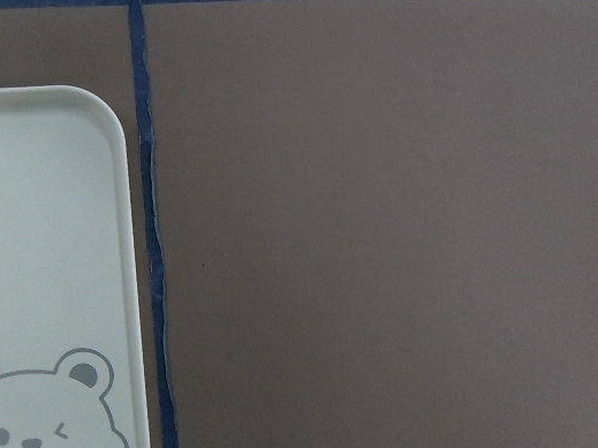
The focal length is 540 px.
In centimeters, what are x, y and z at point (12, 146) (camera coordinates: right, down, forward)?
(-16.8, -4.5, 31.0)

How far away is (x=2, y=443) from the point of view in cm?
32.5

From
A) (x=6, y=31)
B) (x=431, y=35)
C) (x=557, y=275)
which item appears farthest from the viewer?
(x=557, y=275)

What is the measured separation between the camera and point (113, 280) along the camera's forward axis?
0.323 meters

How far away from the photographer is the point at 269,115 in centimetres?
33.0

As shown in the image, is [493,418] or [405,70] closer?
[405,70]

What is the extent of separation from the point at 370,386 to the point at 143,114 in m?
0.225

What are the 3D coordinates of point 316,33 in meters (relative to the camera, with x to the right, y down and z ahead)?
(0.011, -0.118, 0.329)

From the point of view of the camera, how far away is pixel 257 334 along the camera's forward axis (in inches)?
13.45

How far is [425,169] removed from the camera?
1.134ft

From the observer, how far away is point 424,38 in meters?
0.338

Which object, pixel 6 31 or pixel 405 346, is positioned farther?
pixel 405 346

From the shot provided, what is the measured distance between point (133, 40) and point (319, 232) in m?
0.162

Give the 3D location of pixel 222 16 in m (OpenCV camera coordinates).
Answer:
(-0.046, -0.126, 0.321)

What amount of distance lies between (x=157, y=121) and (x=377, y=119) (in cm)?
13.6

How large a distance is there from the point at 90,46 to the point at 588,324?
1.212ft

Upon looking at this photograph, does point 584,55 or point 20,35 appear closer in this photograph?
point 20,35

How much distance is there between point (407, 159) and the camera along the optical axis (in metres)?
0.344

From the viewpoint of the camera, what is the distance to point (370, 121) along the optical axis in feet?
1.110

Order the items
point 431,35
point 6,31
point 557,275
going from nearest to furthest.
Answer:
point 6,31 < point 431,35 < point 557,275

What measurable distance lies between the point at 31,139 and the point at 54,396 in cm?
15.5

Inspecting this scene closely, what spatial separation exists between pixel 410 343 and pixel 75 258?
0.218 metres

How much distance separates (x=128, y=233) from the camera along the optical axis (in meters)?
0.320
